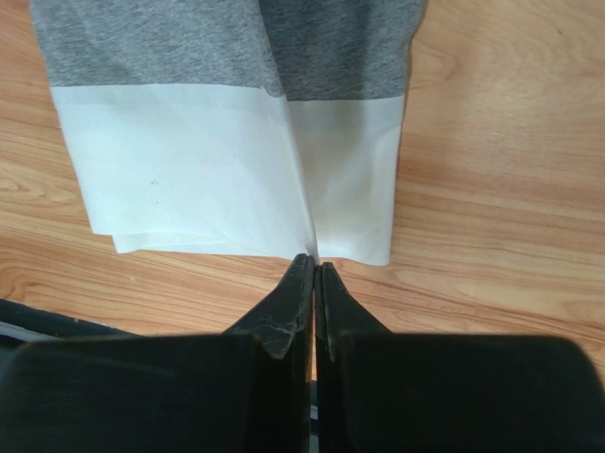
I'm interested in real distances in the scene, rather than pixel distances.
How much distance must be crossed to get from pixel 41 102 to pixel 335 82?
0.148 meters

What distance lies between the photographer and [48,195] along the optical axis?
0.224 meters

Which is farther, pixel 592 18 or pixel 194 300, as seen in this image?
pixel 194 300

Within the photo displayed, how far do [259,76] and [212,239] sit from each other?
83mm

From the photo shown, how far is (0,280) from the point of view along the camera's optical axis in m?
0.259

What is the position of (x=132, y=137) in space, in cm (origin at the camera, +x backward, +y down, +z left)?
(-19.6, -4.2, 8.0)

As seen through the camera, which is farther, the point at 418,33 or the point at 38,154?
the point at 38,154

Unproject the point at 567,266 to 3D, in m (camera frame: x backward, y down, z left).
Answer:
(-0.165, 0.017, -0.112)

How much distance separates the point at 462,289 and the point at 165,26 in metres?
0.173

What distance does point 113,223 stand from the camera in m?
0.217

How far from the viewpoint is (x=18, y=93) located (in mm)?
205

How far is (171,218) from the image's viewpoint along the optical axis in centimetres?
20.8

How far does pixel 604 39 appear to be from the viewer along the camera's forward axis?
134mm

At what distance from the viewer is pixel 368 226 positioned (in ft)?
0.592

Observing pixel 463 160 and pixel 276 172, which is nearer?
pixel 463 160

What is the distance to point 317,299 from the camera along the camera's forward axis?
0.345 ft

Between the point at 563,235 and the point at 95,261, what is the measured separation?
0.235 meters

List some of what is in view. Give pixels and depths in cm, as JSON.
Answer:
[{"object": "waistband", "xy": [205, 170], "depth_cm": 19.2}]
